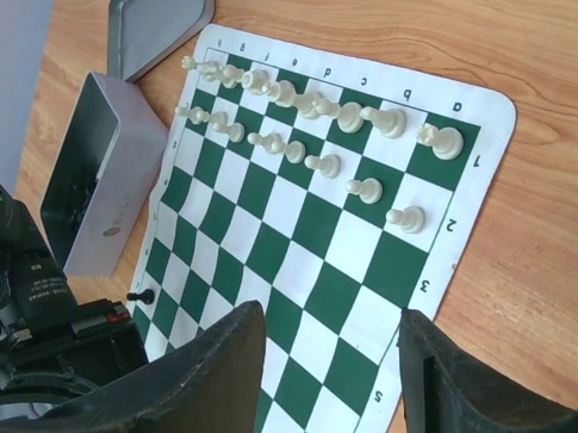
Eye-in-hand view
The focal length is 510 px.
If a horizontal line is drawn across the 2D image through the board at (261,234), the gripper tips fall below it.
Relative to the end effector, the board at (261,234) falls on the left.
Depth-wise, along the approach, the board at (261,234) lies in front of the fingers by 180mm.
